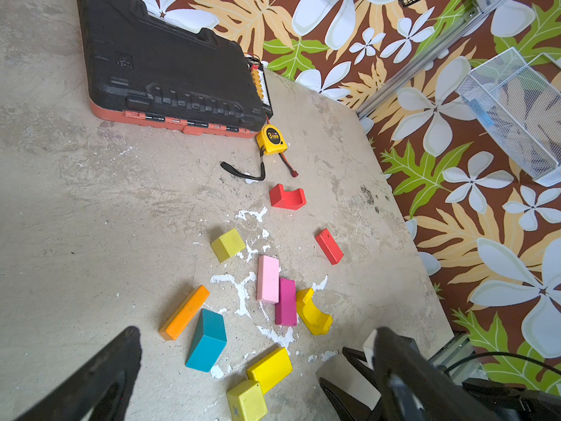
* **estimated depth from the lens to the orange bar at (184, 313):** 0.242 metres.
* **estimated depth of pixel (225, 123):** 0.378 metres.
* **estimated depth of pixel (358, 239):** 0.561 metres.
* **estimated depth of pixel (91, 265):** 0.228 metres.
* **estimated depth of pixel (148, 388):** 0.222 metres.
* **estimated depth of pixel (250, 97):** 0.415 metres.
